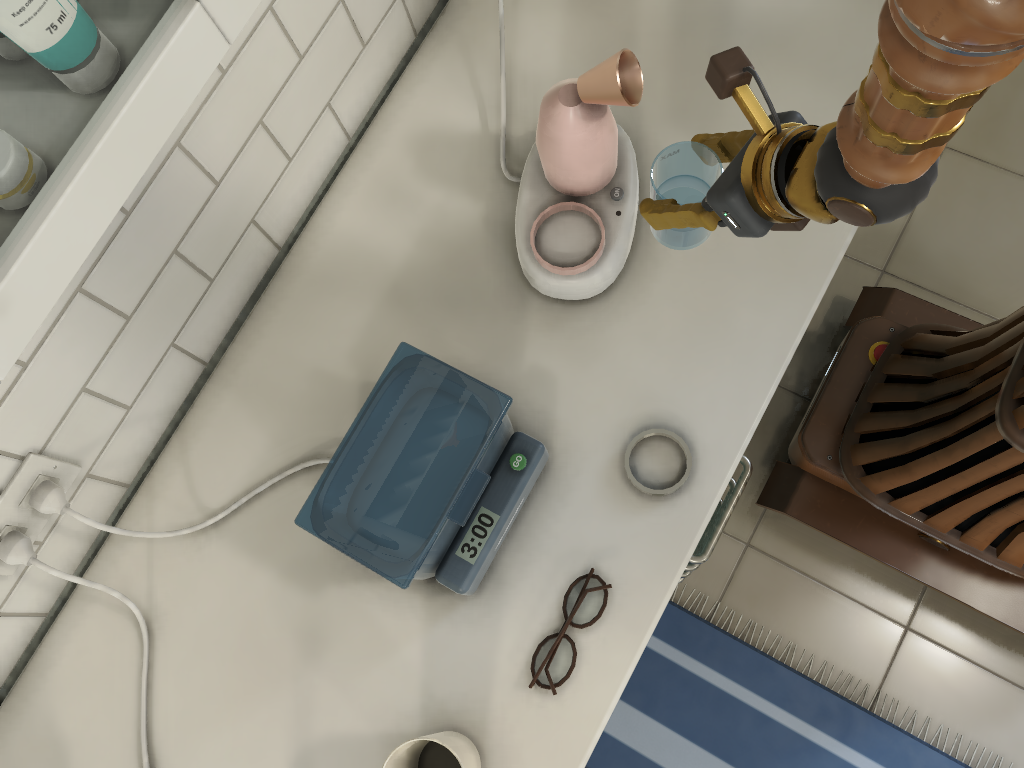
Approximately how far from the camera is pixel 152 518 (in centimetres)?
89.0

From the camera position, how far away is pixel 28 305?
467 millimetres

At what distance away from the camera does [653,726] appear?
1.52 meters

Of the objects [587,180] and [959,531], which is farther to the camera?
[959,531]

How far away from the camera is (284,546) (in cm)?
86.2

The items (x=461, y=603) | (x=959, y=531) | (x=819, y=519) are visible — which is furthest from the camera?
(x=819, y=519)

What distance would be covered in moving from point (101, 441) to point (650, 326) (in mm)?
551

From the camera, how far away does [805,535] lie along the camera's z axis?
1577 millimetres

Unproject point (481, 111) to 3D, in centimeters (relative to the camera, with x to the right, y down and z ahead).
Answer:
(-3.4, -30.7, 96.4)

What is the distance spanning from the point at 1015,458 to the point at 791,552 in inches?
23.47

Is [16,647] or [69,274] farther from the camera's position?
[16,647]

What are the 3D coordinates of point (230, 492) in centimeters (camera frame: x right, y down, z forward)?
(-29.2, 11.2, 88.6)

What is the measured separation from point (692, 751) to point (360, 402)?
99.5 centimetres

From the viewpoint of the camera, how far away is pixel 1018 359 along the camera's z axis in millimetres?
992

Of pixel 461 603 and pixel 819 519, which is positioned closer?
pixel 461 603

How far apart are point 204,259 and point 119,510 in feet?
0.96

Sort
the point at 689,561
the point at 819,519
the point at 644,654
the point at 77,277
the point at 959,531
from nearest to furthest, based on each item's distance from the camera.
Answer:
the point at 77,277 < the point at 689,561 < the point at 959,531 < the point at 819,519 < the point at 644,654

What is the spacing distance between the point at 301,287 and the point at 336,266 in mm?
45

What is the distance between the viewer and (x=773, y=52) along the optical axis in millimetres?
932

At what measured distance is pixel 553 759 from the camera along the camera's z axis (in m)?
0.78

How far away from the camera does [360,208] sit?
953 mm

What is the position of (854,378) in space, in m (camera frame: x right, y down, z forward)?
(0.579, -0.009, 1.446)

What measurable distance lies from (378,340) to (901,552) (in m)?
1.00
